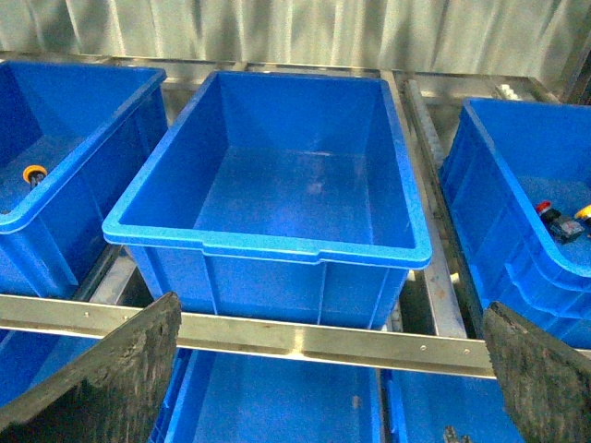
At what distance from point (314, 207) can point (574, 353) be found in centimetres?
61.4

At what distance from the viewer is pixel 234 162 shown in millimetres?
798

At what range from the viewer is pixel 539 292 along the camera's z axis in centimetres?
39.9

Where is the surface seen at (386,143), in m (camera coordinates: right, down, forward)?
(0.155, -0.142, 0.623)

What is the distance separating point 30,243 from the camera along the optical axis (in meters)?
0.430

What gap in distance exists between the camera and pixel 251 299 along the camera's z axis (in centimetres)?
45.9

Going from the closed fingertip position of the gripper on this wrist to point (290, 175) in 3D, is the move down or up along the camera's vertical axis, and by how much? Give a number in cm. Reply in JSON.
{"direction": "up", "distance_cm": 12.8}

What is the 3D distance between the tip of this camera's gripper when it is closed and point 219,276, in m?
0.352

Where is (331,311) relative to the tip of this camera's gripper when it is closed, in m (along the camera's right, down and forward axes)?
(0.037, 0.086, 0.367)

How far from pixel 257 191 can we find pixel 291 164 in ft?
0.395

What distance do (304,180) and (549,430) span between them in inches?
27.20

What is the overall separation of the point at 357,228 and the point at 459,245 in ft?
0.550

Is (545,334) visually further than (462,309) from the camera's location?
No

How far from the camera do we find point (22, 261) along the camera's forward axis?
0.440 m

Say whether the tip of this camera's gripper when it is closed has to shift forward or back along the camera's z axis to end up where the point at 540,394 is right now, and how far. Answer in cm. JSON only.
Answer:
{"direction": "back", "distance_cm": 2.3}

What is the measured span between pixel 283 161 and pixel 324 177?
4.18 inches

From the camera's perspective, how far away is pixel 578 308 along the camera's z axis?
1.294 ft

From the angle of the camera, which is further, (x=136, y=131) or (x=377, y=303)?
(x=136, y=131)

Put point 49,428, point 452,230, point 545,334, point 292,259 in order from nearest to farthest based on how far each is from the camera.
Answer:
point 49,428 → point 545,334 → point 292,259 → point 452,230

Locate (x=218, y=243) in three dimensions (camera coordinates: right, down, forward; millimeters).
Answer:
(-77, 16, 373)

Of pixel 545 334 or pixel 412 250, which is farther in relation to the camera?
pixel 412 250

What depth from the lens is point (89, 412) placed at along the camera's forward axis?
0.209 feet

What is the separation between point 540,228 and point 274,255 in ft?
0.947

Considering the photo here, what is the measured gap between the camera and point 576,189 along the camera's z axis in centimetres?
73.8

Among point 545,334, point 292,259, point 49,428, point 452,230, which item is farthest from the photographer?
point 452,230

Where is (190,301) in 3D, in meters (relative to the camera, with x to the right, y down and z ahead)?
(-0.138, 0.098, 0.487)

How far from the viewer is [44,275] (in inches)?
18.25
